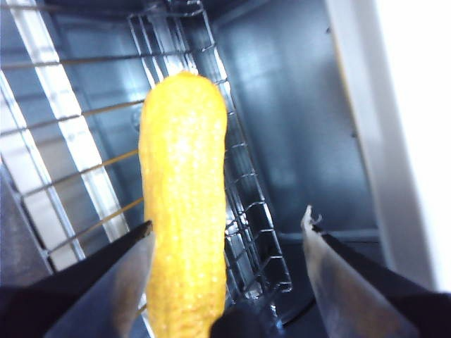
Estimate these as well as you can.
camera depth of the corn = 14cm.
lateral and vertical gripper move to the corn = Left: 2cm, then up: 1cm.
